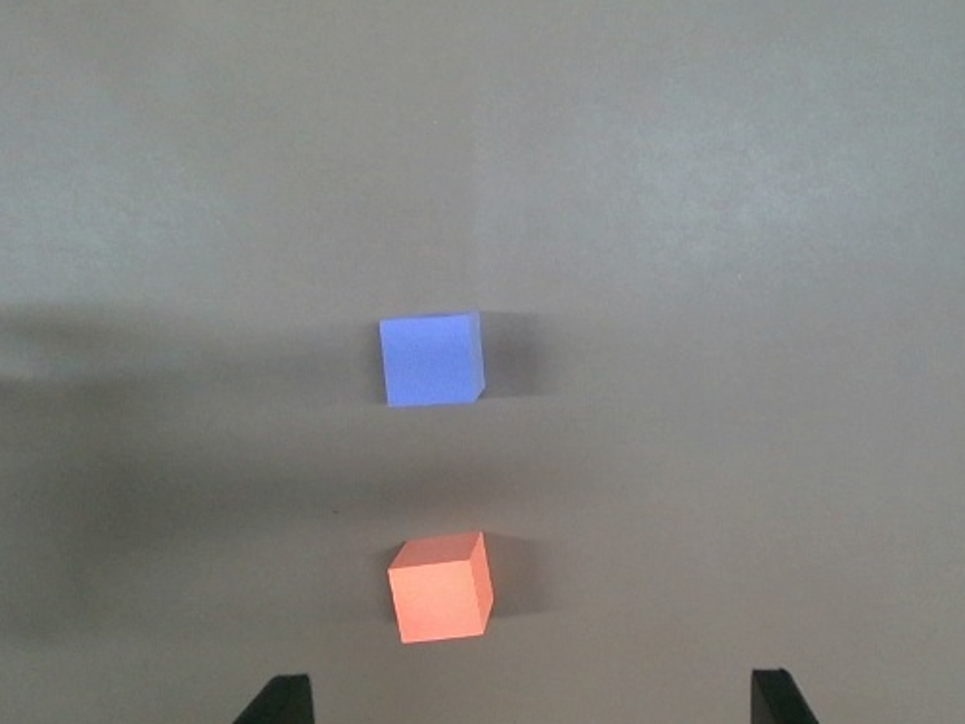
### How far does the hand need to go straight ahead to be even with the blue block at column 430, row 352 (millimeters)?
Roughly 350 mm.

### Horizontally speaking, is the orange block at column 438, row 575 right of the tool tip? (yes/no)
no

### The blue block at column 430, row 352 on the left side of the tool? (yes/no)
yes

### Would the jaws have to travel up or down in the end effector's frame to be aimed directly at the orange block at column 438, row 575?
Down.

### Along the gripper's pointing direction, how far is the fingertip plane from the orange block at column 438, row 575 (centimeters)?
37.0 cm.

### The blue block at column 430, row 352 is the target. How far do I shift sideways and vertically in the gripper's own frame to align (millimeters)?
Left 88 mm, up 62 mm.

